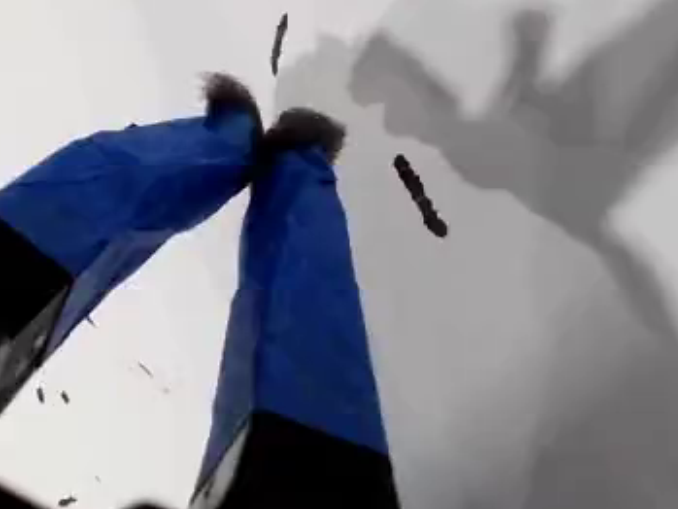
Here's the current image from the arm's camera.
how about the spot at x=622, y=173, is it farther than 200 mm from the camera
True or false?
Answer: False.
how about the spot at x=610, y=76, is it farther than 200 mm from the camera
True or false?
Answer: False.
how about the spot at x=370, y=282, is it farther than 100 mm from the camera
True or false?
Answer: True.
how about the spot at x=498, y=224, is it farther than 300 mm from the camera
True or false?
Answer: False.
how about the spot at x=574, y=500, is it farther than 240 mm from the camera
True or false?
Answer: False.
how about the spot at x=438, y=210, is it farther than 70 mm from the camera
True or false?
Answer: True.
